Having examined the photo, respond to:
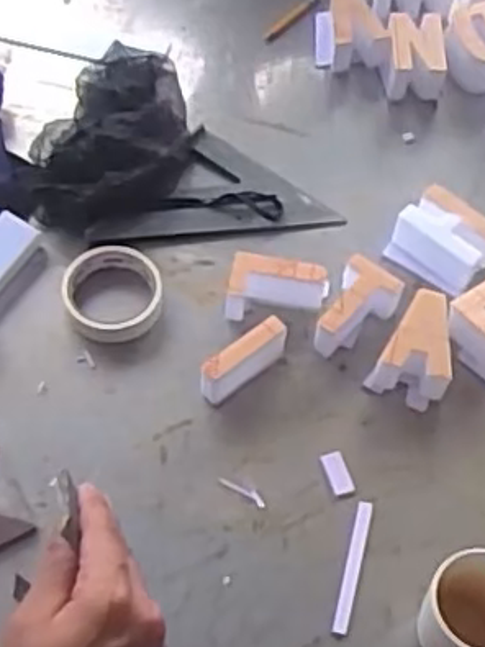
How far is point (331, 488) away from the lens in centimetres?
79.1

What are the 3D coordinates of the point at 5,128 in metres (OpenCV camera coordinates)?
(-0.252, -0.207, 1.001)

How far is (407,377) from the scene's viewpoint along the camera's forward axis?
2.748 ft

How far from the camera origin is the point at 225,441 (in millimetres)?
810

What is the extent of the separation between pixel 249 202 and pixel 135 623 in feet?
1.883

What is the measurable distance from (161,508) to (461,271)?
346 mm

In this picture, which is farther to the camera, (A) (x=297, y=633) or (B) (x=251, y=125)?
(B) (x=251, y=125)

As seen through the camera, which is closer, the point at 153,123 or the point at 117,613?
the point at 117,613

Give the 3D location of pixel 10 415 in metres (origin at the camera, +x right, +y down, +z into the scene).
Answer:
(-0.200, 0.079, 0.811)

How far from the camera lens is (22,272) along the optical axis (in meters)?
0.897

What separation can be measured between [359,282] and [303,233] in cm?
10.4

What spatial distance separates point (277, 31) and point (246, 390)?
45.0 centimetres

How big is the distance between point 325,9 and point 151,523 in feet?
2.094

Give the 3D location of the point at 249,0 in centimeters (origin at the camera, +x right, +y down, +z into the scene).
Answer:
(0.8, -36.8, 109.4)

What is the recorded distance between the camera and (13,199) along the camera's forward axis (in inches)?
36.23

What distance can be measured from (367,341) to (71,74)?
0.449 meters

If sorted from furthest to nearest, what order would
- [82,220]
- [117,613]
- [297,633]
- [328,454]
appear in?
[82,220] > [328,454] > [297,633] > [117,613]

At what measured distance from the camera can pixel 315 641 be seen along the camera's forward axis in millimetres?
723

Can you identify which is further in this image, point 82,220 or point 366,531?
point 82,220

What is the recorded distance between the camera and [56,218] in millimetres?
900

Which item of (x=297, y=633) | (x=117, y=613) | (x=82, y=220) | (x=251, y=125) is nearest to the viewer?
(x=117, y=613)

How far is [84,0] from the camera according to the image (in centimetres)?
110.9

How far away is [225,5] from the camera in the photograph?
3.591 feet
